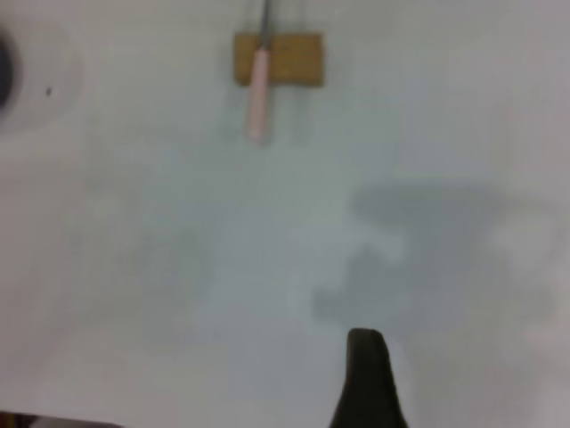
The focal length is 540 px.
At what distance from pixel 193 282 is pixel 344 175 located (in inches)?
5.38

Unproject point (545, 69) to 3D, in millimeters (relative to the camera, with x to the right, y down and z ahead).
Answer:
(189, -106, 391)

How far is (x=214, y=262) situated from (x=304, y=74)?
0.15 m

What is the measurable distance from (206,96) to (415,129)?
157 millimetres

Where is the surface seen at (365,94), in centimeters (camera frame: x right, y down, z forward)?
(6.2, -9.2, 39.9)

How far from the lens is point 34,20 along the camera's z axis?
421 millimetres

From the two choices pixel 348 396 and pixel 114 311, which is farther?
pixel 114 311

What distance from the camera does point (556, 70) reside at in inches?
15.36

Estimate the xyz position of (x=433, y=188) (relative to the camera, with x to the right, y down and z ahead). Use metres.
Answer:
(0.110, -0.022, 0.392)

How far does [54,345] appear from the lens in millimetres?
409

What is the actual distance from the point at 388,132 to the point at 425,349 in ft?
0.52

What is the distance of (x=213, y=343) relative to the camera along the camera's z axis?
15.74 inches

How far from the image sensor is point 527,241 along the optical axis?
0.39m

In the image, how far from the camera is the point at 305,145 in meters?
0.40

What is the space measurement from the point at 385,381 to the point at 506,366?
1.068 ft

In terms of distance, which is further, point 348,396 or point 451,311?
point 451,311

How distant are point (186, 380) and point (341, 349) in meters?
0.12

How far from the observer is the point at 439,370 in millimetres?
387

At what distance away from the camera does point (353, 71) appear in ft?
1.31

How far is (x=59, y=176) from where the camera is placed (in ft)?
1.36

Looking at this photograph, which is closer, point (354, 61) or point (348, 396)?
point (348, 396)
